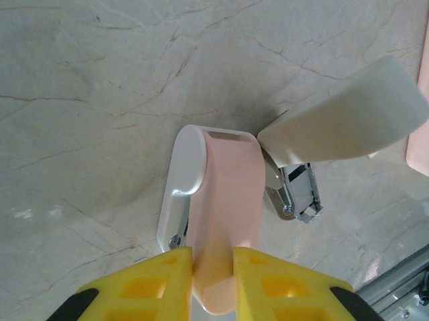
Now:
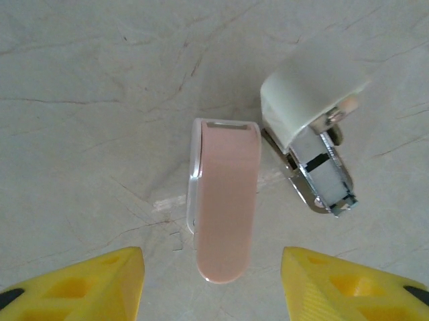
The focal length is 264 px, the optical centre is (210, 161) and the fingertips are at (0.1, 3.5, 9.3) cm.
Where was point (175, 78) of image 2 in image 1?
[158, 77]
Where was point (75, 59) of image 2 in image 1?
[19, 36]
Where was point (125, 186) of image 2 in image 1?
[81, 210]
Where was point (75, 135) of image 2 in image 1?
[12, 144]
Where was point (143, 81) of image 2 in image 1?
[117, 77]
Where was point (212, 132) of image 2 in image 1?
[217, 143]
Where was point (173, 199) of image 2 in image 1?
[141, 221]
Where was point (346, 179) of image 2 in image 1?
[315, 188]
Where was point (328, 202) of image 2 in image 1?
[299, 209]
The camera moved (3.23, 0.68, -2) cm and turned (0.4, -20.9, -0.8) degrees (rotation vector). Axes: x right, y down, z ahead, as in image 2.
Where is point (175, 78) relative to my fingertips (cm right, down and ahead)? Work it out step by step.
Same point in image 1: (158, 77)
Lens distortion: small
Corrected for the turn = (158, 77) rotated by (-0.4, 20.9, 0.8) degrees = (257, 79)
Shift in x = 257 - 175 = 82 px
Pixels from centre = 257 - 210 = 47 px
Depth = (focal length * move right - pixels from centre * move ahead) / shift = (264 * 3.23 - 47 * (-2)) / 82 = (852.72 - (-94)) / 82 = 946.72 / 82 = 11.5 cm
Right of the camera = (x - centre x) * depth / focal length = (175 - 210) * 11.5 / 264 = -1.5 cm
Down from the camera = (y - centre y) * depth / focal length = (78 - 161) * 11.5 / 264 = -3.6 cm
Offset = (right, down, depth) - fingertips = (-1.5, -3.6, 11.5) - (0.1, 3.5, 9.3) = (-1.6, -7.1, 2.2) cm
Would closing now pinch that exact spot? no
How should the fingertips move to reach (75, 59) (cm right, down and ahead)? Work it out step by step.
Same point in image 1: (19, 36)
Lens distortion: small
Corrected for the turn = (19, 36) rotated by (-0.4, 20.9, 0.8) degrees = (141, 56)
Shift in x = 141 - 75 = 66 px
Pixels from centre = 141 - 210 = -69 px
Depth = (focal length * move right - pixels from centre * move ahead) / shift = (264 * 3.23 - (-69) * (-2)) / 66 = (852.72 - 138) / 66 = 714.72 / 66 = 10.8 cm
Right of the camera = (x - centre x) * depth / focal length = (75 - 210) * 10.8 / 264 = -5.5 cm
Down from the camera = (y - centre y) * depth / focal length = (59 - 161) * 10.8 / 264 = -4.2 cm
Offset = (right, down, depth) - fingertips = (-5.5, -4.2, 10.8) - (0.1, 3.5, 9.3) = (-5.6, -7.7, 1.5) cm
Would closing now pinch that exact spot? no
